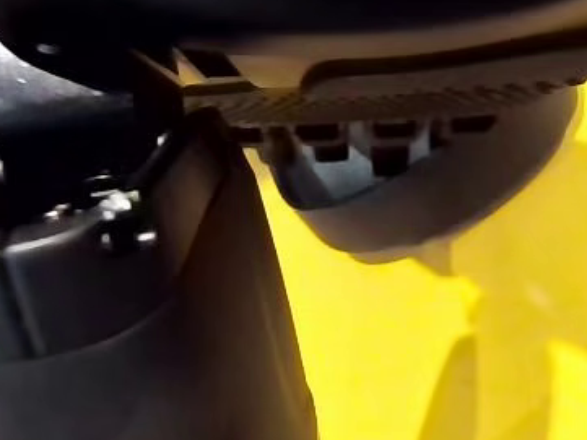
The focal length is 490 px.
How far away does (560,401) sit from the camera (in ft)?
0.483

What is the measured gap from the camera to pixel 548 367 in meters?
0.152

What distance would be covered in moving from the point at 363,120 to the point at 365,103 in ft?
0.041

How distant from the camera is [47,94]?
60 millimetres

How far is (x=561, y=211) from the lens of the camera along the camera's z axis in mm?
169

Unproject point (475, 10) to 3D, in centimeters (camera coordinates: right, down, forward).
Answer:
(1.9, -2.2, 4.9)

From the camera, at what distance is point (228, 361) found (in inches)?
2.59

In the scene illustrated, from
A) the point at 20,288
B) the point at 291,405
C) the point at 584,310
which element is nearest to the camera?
the point at 20,288

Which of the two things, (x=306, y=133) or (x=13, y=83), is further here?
(x=306, y=133)

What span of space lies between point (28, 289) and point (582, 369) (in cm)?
15.6

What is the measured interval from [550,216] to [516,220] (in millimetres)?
11

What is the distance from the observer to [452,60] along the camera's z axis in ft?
0.203

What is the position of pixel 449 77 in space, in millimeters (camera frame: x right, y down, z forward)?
(21, -20, 66)

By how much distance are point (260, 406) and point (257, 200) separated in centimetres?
3.2

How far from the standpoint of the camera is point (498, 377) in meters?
0.157

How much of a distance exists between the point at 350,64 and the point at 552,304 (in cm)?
13.5

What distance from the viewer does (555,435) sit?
5.66 inches

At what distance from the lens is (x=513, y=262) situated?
0.559 ft

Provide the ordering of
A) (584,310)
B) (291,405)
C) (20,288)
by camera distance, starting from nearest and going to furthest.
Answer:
(20,288) < (291,405) < (584,310)

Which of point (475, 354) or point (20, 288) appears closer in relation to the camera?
point (20, 288)

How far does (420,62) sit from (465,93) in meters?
0.017

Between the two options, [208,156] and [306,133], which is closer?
[208,156]

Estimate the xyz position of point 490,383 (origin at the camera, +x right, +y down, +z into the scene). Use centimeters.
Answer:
(6.4, 5.3, 15.8)
